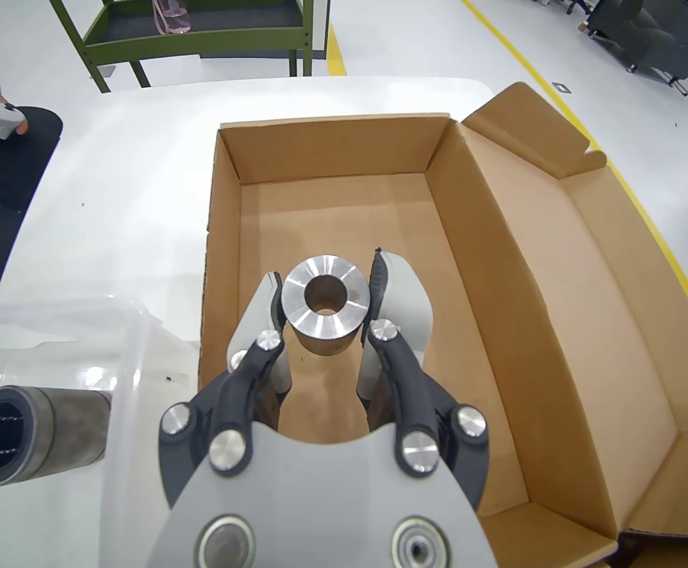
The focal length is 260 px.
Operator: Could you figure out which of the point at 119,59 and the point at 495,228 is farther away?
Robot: The point at 119,59.
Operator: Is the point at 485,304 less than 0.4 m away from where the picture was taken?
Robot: Yes.
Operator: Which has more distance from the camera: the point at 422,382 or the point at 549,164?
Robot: The point at 549,164.
